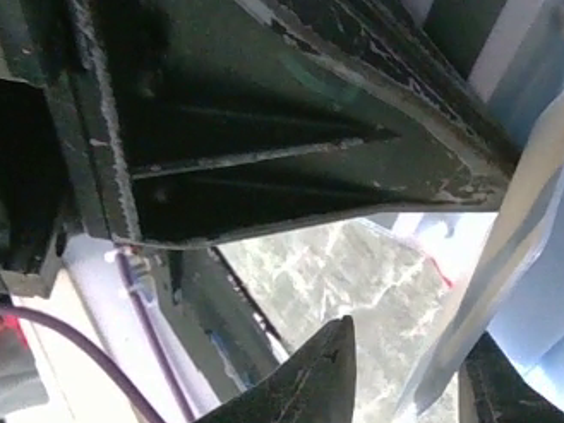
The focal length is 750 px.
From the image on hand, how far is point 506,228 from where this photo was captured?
0.13 meters

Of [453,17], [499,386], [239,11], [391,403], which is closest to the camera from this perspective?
[499,386]

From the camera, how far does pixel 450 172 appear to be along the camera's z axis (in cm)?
14.8

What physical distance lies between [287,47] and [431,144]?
3.5cm

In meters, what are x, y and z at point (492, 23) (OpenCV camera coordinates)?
(0.040, -0.036, 0.139)

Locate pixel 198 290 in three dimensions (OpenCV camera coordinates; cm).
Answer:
(-4.6, 4.6, 44.3)

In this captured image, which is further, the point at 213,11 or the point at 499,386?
the point at 213,11

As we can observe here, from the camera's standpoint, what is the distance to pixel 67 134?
0.13 m

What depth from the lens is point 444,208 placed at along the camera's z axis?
0.500ft

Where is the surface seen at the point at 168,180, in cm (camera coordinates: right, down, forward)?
(-2.1, -0.6, 15.4)

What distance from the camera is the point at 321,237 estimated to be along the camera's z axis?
0.913 feet

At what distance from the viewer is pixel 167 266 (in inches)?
18.25

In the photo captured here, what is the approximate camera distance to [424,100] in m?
0.13

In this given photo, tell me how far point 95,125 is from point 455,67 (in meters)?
0.07

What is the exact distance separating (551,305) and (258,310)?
9.15 inches

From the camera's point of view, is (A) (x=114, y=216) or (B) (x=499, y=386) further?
(A) (x=114, y=216)

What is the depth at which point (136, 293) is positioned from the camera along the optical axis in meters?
0.59

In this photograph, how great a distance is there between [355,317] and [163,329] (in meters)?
0.31

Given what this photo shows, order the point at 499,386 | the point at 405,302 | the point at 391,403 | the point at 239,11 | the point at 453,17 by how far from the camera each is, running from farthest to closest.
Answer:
the point at 391,403 > the point at 405,302 > the point at 453,17 > the point at 239,11 > the point at 499,386

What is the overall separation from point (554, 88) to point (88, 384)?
0.75m

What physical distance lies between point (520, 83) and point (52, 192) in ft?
0.29

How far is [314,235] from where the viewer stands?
0.927 ft
